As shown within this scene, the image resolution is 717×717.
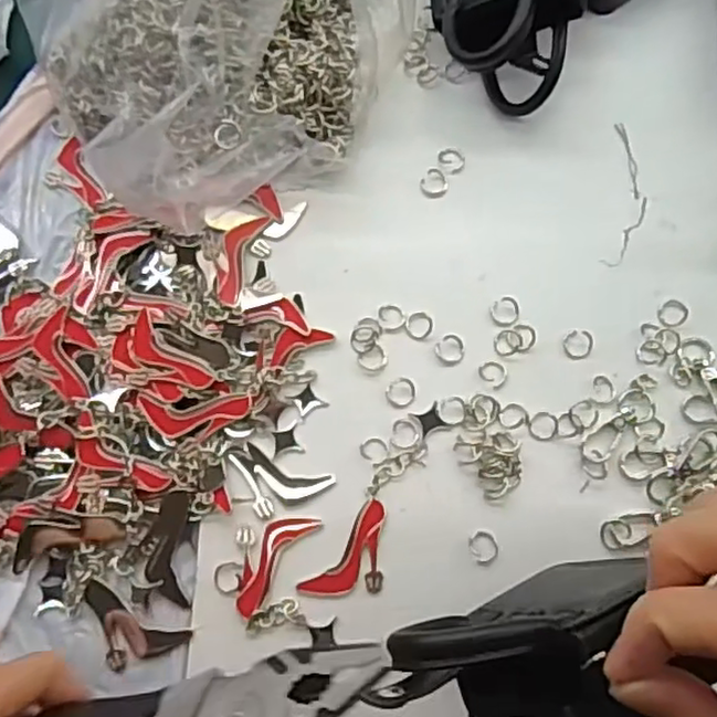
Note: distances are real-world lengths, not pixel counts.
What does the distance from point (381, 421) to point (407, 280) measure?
0.07m

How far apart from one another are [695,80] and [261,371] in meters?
0.26

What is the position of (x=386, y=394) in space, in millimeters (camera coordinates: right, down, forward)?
(13, 16, 319)

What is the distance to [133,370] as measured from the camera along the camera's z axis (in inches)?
12.75

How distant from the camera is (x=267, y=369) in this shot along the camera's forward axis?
321 millimetres

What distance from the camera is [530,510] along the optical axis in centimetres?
30.4

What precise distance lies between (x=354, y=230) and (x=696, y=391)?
6.71 inches

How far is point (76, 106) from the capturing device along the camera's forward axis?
0.34m

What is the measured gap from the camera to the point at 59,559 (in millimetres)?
309

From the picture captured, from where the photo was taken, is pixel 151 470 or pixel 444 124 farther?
pixel 444 124

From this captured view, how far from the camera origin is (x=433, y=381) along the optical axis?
0.32 m

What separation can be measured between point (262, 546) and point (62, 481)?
0.09m

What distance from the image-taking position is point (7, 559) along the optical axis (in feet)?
1.02

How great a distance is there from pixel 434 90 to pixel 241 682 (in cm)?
27.5

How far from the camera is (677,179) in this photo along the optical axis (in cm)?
33.5

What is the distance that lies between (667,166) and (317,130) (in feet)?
0.55

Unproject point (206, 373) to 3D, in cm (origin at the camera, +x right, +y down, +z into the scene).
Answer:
(-6.6, 0.7, 31.9)

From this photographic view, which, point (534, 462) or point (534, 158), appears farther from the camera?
point (534, 158)

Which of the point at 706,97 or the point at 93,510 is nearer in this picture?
the point at 93,510

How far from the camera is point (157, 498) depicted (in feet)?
1.02

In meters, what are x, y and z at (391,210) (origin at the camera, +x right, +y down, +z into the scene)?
(0.016, -0.071, 0.343)
